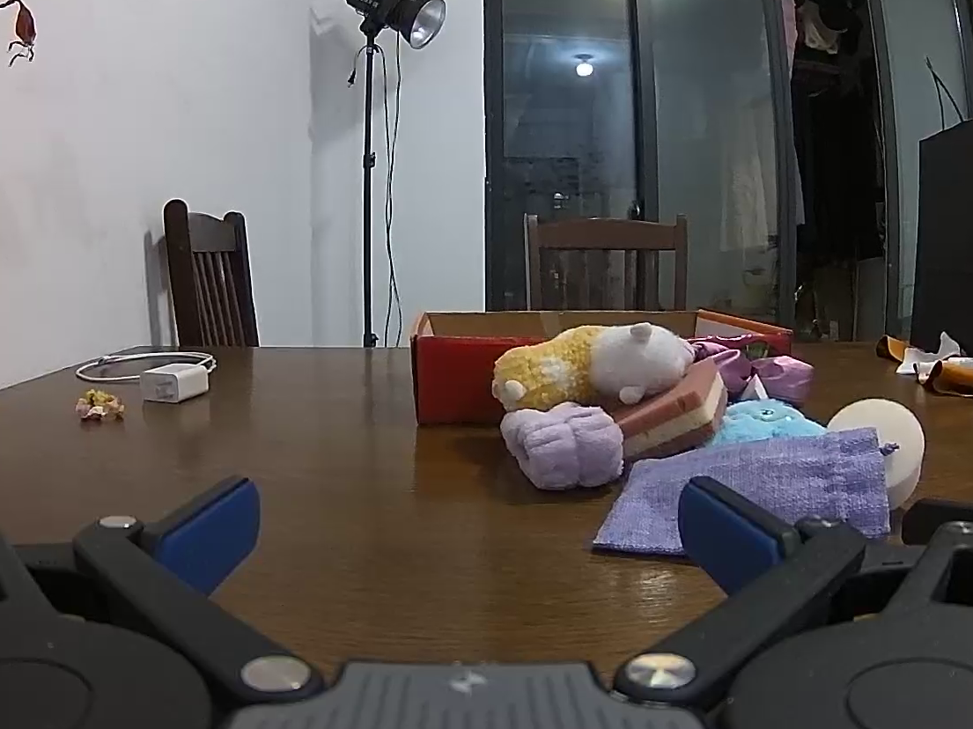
Prompt: If arms enter from the left and right edges of the photo and the nearer arm always does the grasp, should the right arm take the purple satin cloth @ (833, 474)?
A. no
B. yes
Response: B. yes

Prompt: For the shortest reach from an image edge to the purple satin cloth @ (833, 474), should the arm enter from the right or left edge?
A. right
B. left
Response: A. right

